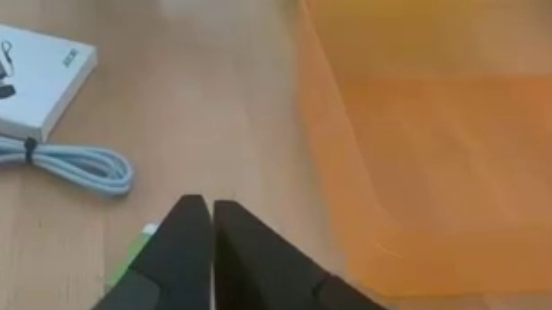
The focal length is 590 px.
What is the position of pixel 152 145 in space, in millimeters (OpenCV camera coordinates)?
(-75, -6, 349)

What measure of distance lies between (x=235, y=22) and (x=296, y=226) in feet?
0.623

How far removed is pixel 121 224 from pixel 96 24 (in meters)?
0.185

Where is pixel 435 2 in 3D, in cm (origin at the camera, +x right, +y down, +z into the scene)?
(10.0, -9.8, 39.7)

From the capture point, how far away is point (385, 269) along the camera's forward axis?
0.935ft

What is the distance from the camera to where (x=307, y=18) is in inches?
14.03

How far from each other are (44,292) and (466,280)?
0.203 metres

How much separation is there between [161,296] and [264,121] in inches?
12.33

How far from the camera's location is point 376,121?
39.2 cm

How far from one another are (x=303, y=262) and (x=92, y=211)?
25.1 cm

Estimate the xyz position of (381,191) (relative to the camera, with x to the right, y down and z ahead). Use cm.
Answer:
(5.8, 2.1, 35.3)

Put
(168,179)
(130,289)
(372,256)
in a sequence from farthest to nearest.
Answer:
(168,179), (372,256), (130,289)

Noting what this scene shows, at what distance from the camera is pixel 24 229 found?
0.294m

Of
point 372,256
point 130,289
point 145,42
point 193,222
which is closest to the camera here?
point 130,289

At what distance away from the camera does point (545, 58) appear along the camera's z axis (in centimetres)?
44.2

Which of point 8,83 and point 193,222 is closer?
point 193,222

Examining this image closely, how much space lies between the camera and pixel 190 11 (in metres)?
0.450

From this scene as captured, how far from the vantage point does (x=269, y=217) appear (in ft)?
1.076

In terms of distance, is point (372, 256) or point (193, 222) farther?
point (372, 256)

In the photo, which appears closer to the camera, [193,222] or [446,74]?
[193,222]

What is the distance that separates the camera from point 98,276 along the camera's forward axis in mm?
284

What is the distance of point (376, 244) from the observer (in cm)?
27.6
